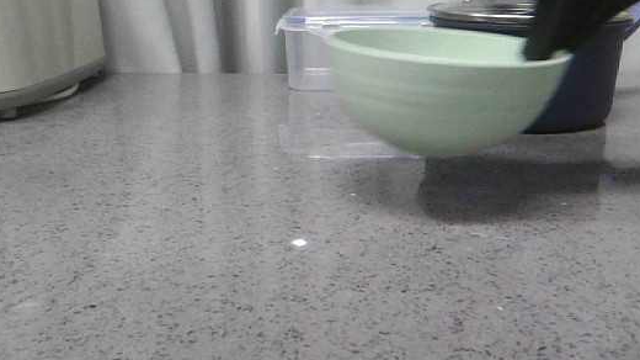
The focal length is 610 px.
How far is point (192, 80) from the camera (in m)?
0.820
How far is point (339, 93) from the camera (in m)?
0.291
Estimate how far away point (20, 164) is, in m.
0.536
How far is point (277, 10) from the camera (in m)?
0.765
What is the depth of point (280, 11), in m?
0.767
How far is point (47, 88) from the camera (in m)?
0.558
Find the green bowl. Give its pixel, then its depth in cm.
(458, 93), 28.4 cm
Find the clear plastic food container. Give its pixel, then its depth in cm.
(303, 28), 61.6 cm
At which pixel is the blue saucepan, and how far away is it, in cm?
(590, 95), 49.1 cm
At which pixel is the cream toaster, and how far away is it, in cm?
(25, 27), 51.9 cm
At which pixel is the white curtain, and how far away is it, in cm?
(172, 5), 78.8 cm
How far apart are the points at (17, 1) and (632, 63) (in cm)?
70.5
